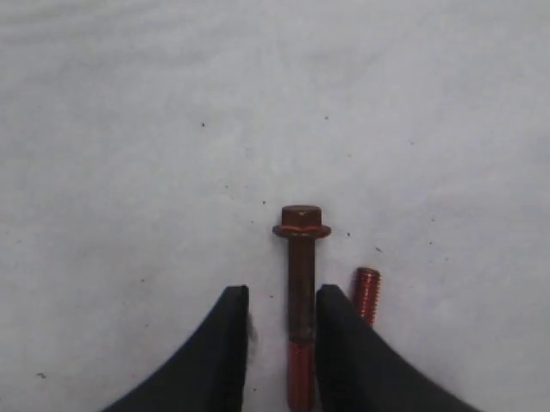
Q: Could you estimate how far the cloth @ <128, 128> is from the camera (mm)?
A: 160 millimeters
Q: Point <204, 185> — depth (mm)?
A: 162 millimeters
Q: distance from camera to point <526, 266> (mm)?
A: 168 millimeters
